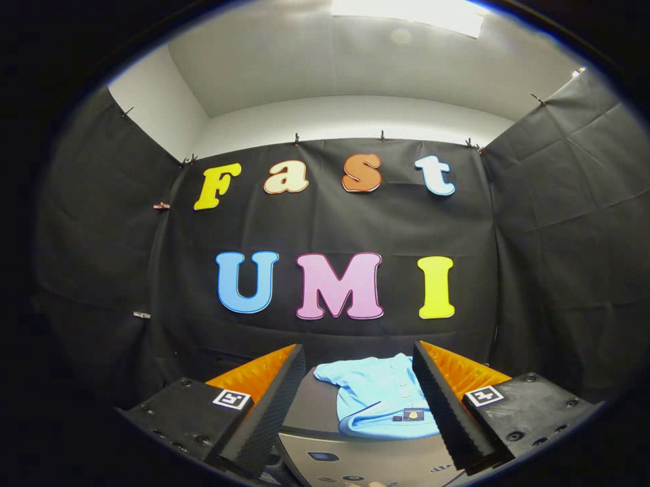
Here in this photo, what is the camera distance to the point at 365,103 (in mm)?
1768

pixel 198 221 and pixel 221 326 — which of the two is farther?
pixel 198 221

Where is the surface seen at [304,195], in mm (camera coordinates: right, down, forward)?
(-106, -272, 1067)

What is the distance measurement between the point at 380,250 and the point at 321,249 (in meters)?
0.25

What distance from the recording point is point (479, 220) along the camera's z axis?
904mm

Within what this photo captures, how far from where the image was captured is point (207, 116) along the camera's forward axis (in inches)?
78.98

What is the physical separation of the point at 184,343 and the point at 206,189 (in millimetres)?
1001

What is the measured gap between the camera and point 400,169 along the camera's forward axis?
1.04 m

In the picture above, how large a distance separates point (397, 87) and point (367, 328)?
2.49 metres

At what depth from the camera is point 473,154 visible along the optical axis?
3.349ft

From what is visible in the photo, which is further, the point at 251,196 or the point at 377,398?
the point at 251,196

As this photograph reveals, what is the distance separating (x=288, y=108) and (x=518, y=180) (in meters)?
2.16

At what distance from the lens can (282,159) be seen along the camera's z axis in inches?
46.34

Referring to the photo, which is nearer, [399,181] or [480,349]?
[480,349]

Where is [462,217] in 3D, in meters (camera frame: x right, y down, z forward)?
(0.658, -0.154, 0.919)

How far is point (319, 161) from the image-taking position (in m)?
1.13

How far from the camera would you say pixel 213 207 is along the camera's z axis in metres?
1.13
